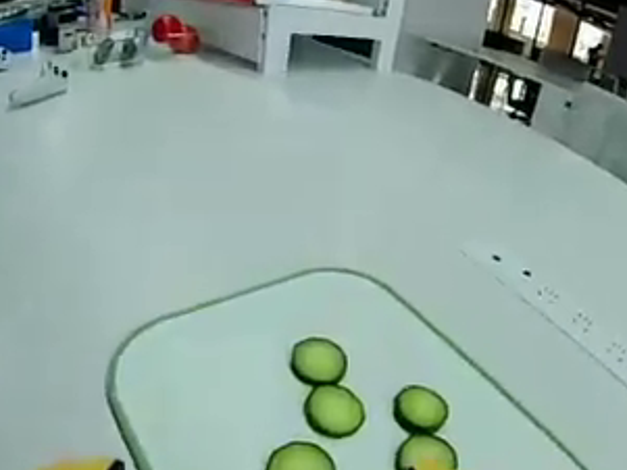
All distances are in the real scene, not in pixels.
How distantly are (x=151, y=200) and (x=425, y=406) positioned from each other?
29.1 cm

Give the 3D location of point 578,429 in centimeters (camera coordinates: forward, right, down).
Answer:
(23.3, 18.0, 12.5)

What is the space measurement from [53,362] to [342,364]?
171 mm

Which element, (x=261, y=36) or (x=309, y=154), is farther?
(x=261, y=36)

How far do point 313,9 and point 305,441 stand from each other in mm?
872

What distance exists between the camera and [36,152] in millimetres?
435

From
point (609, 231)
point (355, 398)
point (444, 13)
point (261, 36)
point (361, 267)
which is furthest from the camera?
point (444, 13)

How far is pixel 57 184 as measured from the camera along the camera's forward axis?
0.383 metres

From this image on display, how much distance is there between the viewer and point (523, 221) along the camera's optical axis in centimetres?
47.1

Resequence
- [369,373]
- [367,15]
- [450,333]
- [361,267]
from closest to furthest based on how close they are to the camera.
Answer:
[369,373] < [450,333] < [361,267] < [367,15]

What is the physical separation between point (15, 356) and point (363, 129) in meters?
0.539

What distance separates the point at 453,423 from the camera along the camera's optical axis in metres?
0.225

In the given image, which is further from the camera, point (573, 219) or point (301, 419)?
point (573, 219)

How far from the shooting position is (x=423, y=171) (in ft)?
1.753

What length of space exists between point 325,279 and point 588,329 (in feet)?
0.781

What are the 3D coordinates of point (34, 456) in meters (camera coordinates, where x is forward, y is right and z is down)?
(0.165, -0.137, 0.110)

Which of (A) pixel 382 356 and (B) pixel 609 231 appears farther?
(B) pixel 609 231

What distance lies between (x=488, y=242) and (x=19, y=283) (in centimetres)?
41.4

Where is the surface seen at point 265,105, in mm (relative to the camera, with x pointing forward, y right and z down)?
(667, -72, -205)

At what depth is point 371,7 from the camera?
990 mm

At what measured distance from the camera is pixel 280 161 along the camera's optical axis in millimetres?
491

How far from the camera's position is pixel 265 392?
0.226 m

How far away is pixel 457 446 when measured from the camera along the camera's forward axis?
8.35 inches
